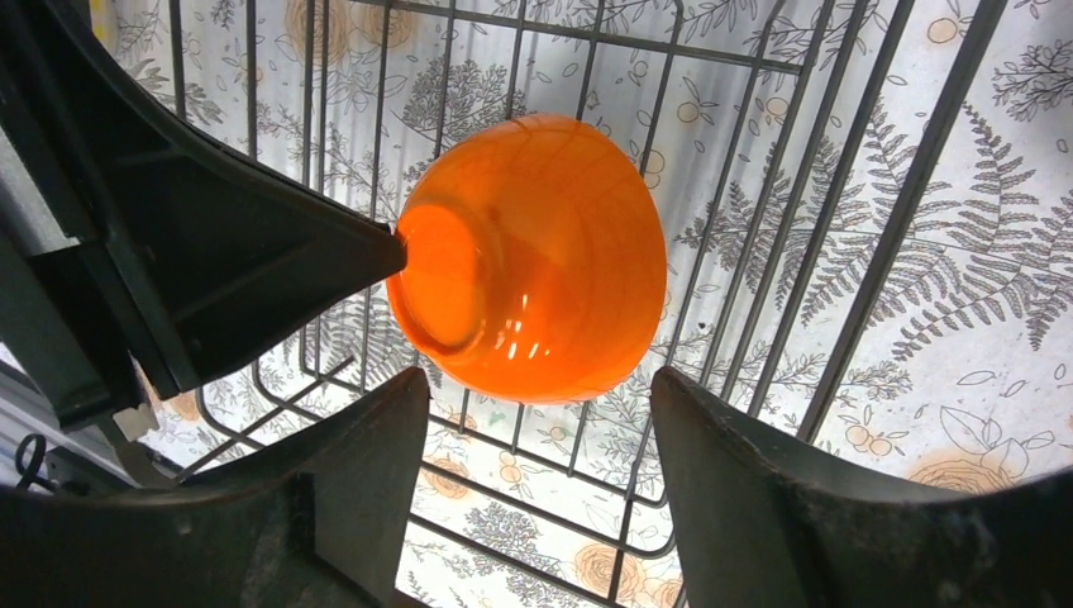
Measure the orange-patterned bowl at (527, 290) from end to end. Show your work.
Actual size ≈ 10.1 cm
Edge pixels: (506, 397), (557, 116)
Apparent size = √((557 - 506)² + (397 - 116)²) = 286 px
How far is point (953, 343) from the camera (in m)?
0.216
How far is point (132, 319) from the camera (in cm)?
12.9
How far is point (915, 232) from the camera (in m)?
0.209
